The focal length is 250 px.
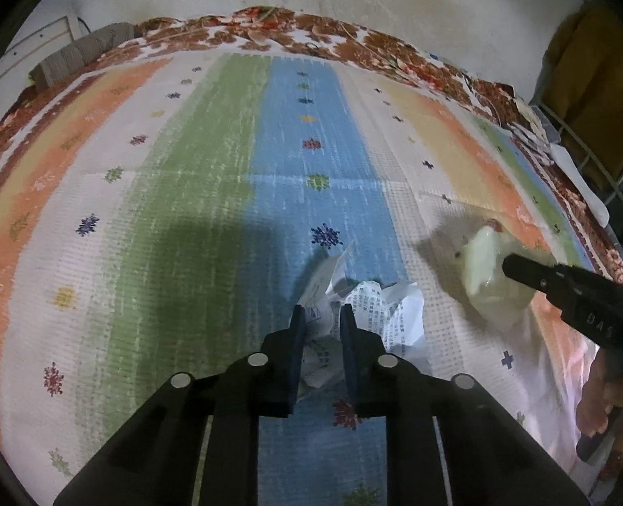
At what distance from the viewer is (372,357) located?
0.268 ft

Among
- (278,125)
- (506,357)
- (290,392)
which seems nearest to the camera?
(290,392)

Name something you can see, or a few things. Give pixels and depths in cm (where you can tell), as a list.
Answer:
- bag (488,268): 15.3 cm
- metal rack (593,158)
- folded grey cloth (80,55)
- crumpled white printed paper (375,309): 13.3 cm
- striped mat (174,187): 17.9 cm
- brown floral sheet (277,27)

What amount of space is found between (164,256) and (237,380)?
0.373 ft

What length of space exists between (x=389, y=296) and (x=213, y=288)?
0.345 feet

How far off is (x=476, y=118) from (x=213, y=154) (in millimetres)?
714

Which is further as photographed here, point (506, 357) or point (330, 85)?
point (330, 85)

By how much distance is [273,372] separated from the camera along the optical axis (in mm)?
75

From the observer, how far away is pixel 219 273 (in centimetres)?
15.1

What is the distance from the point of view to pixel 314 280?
154 millimetres

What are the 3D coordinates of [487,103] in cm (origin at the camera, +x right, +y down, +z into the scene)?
(64.4, -55.7, 64.0)

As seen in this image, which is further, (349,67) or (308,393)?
(349,67)

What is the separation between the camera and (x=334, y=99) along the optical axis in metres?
0.326

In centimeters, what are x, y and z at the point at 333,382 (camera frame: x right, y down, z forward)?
(1.2, 7.1, 12.4)

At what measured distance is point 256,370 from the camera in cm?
7.4

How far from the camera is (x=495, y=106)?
0.650 m

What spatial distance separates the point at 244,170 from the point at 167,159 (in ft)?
0.254

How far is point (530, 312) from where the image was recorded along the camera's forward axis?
18.7 cm
